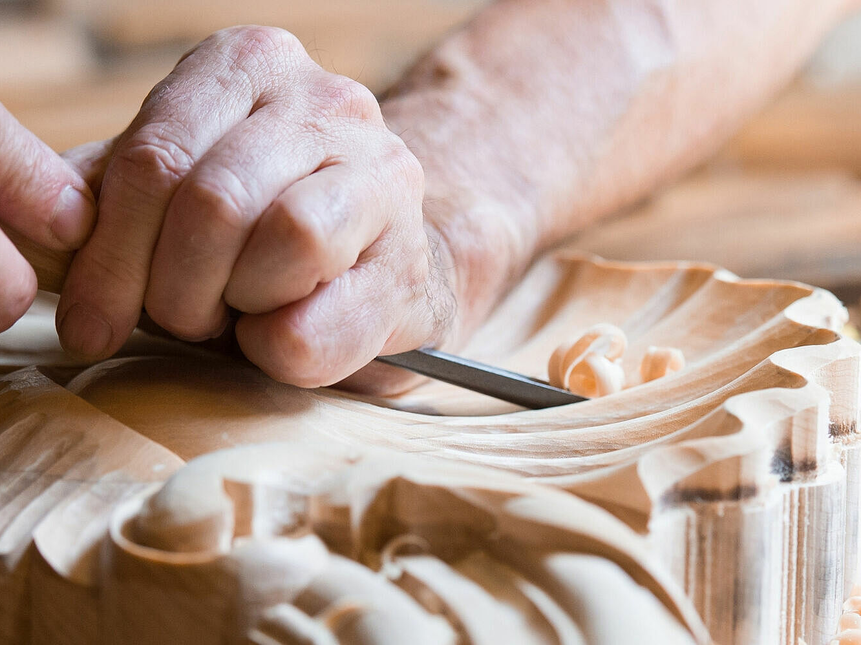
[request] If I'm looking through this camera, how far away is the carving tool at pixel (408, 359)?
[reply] 14.9 in
